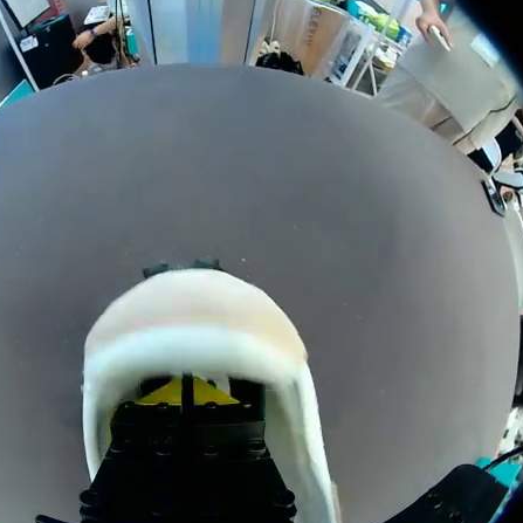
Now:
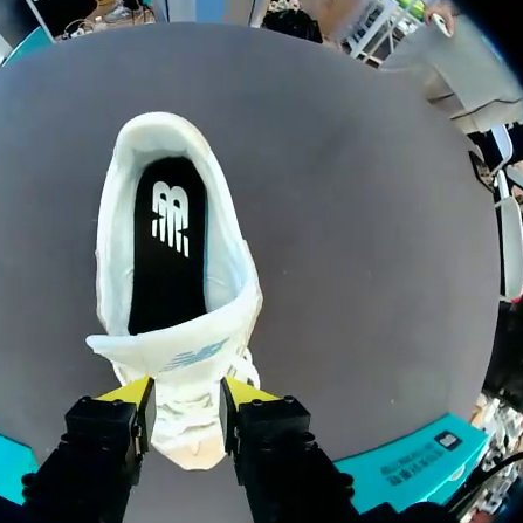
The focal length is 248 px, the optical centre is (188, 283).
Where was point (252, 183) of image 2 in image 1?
[305, 309]
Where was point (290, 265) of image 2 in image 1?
[350, 408]
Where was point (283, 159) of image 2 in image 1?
[340, 263]
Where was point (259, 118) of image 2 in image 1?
[302, 201]
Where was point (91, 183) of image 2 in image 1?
[70, 317]
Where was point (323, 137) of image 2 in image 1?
[376, 218]
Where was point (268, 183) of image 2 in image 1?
[325, 304]
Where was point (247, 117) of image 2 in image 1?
[287, 201]
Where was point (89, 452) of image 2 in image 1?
on the gripper
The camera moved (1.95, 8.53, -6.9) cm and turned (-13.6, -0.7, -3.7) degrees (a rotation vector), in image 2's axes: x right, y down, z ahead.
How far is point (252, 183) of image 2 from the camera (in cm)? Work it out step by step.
In image 1: (305, 309)
Lens distortion: too large to triangulate
Estimated depth ≈ 22.6 cm
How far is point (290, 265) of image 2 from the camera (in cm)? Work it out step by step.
In image 1: (350, 408)
Lens distortion: too large to triangulate
Estimated depth ≈ 22.8 cm
